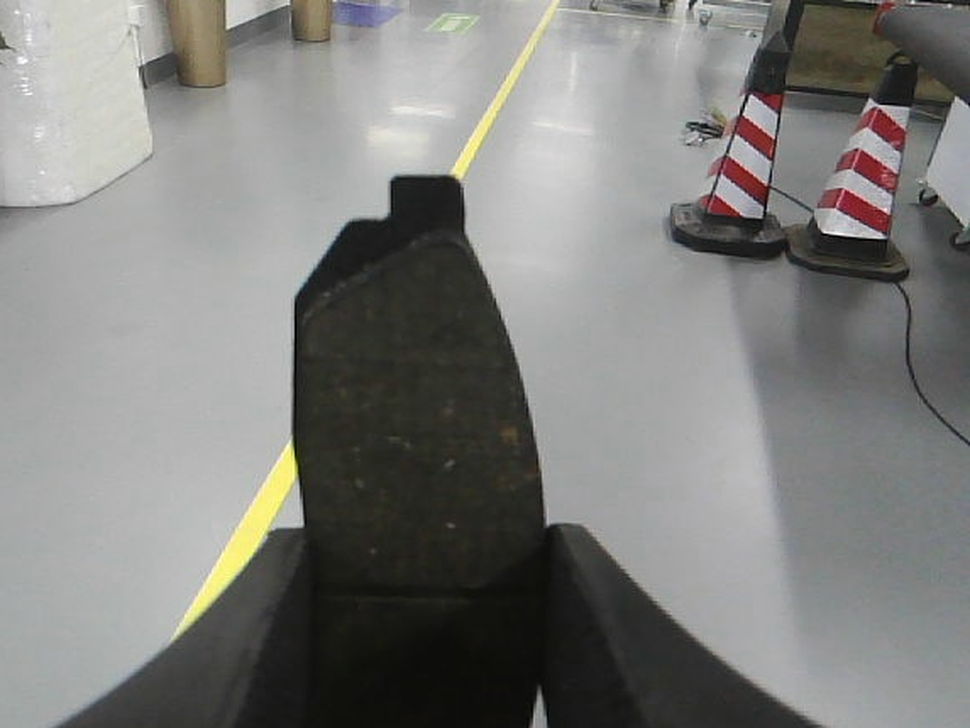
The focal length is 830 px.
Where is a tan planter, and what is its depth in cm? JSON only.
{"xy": [188, 24], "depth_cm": 406.7}
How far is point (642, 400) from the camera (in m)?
2.021
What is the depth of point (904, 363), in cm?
224.3
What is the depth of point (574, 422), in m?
1.931
